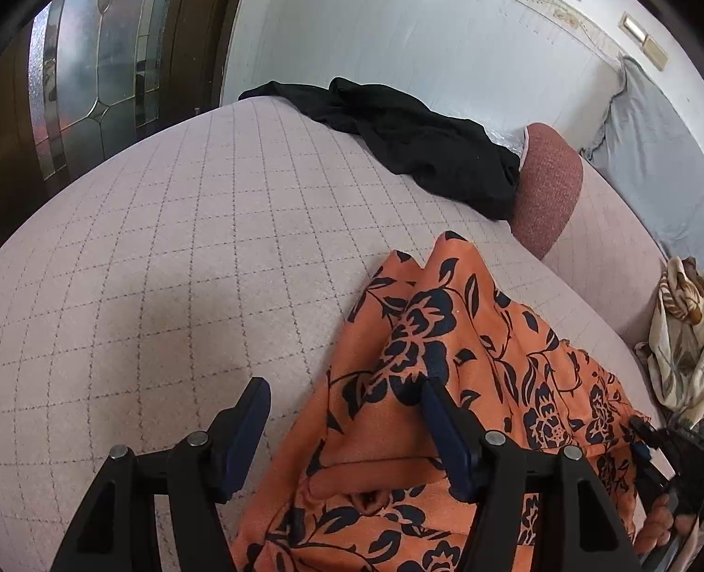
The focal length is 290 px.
How far from the camera would you say the surface at (287, 508) is? Answer in m. 0.100 m
The surface at (396, 91) is how far from the camera? Answer in m. 0.383 m
Which is at a greater distance from the camera, the black garment near (429, 142) or the pale checked cushion near (182, 249)? the black garment
Could you estimate how much farther the surface at (184, 268) is from the camera than the surface at (333, 371)? Answer in m. 0.029 m
Please report the distance between the lens and the surface at (254, 133). Answer in m. 0.349 m
Is the surface at (188, 506) farther from the camera than the surface at (271, 470)? True or false? false
What is the true 3D distance from the pale checked cushion near (182, 249) to the black garment near (429, 142)? Answer in m. 0.343 m
